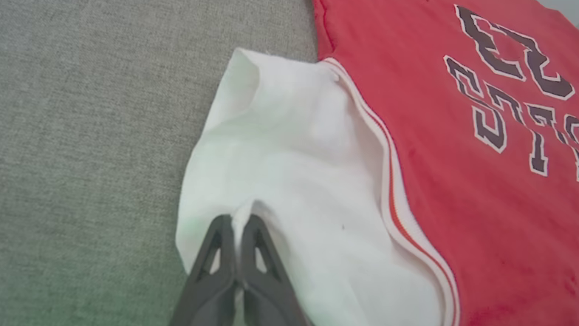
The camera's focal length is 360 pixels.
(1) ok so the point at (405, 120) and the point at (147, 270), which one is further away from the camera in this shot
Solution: The point at (405, 120)
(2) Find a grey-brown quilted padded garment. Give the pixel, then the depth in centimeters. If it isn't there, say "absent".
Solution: absent
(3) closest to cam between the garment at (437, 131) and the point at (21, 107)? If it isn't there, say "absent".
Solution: The point at (21, 107)
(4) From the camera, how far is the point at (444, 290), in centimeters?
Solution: 13.8 centimetres
